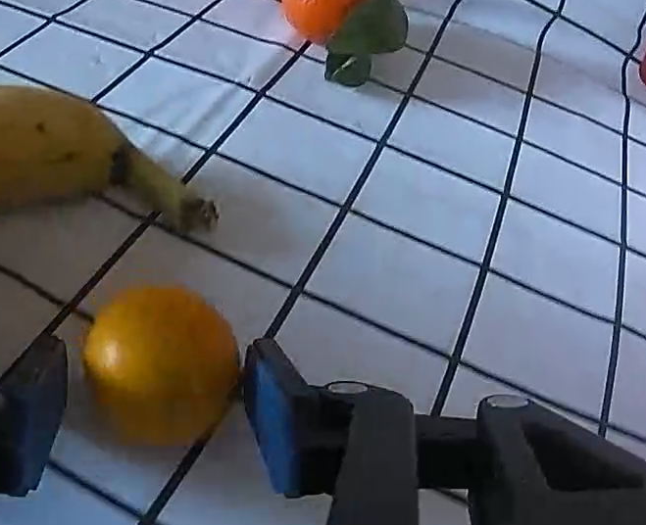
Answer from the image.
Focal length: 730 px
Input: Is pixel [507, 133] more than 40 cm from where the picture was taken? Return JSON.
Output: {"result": false}
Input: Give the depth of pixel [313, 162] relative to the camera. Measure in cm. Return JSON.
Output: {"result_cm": 23.9}
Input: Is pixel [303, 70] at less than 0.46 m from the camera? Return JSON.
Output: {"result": true}
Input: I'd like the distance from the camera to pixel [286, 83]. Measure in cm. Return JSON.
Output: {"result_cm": 26.7}
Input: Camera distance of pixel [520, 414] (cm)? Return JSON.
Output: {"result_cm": 9.2}
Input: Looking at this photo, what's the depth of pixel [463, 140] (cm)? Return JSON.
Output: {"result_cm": 26.7}
